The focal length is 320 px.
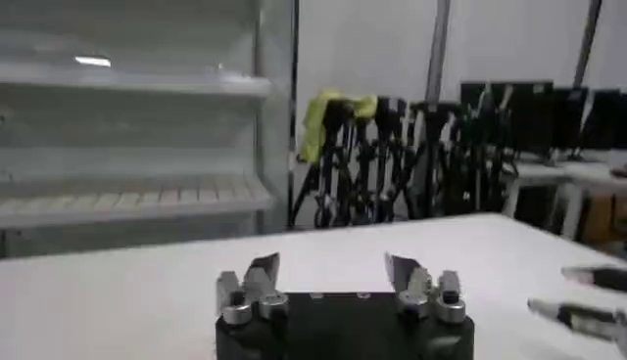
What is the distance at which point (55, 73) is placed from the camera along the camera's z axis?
2.583 feet

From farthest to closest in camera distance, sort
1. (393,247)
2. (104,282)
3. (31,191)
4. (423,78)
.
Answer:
(423,78)
(31,191)
(393,247)
(104,282)

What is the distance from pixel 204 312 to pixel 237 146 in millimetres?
1030

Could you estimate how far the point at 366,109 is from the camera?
1.24 metres

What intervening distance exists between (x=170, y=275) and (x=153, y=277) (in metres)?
0.02

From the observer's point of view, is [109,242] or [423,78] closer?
[109,242]

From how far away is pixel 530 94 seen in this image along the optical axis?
1.60 meters

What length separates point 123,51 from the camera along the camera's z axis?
3.786 ft

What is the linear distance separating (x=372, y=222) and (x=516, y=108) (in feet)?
3.36

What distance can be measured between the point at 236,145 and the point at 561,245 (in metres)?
1.12

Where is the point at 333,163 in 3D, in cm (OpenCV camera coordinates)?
(7.1, -7.5, 120.4)

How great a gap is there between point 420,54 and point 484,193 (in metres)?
0.84

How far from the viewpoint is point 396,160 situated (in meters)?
1.46

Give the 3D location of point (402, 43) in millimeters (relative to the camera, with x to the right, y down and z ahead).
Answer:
(474, -761, 1741)

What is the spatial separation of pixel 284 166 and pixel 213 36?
65.2 centimetres

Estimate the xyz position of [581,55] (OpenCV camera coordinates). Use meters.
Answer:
(1.823, -0.881, 2.193)

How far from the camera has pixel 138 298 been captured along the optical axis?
1.335ft

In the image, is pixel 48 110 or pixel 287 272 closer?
pixel 287 272

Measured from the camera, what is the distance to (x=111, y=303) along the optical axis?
0.39 m

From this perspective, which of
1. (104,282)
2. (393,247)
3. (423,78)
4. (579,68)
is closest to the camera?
(104,282)

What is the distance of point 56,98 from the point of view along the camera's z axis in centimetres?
109.9

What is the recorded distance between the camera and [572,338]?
36.7 cm

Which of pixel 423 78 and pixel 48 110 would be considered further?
pixel 423 78
